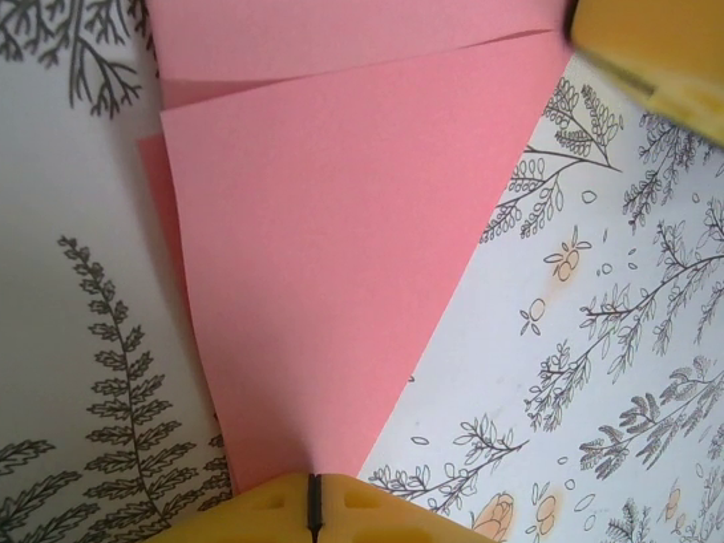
* **required lateral move for the printed orange rose @ (492, 523):** Right
* **Wrist-cam up/down from the tool axis toward the pink paper @ (339, 194):** Up
* **fingertip plane to the printed orange rose @ (492, 523):** 3 centimetres
* **Image vertical correction to aim the gripper at the printed orange rose @ (492, 523):** Down
